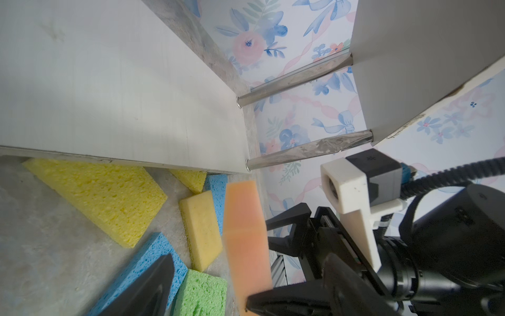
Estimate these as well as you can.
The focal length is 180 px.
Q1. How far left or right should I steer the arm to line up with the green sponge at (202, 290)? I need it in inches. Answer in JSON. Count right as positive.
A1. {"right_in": -2.9}

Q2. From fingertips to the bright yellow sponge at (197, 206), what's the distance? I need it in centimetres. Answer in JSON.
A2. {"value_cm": 23.3}

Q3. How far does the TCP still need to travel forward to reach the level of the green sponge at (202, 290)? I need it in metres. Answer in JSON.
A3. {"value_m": 0.103}

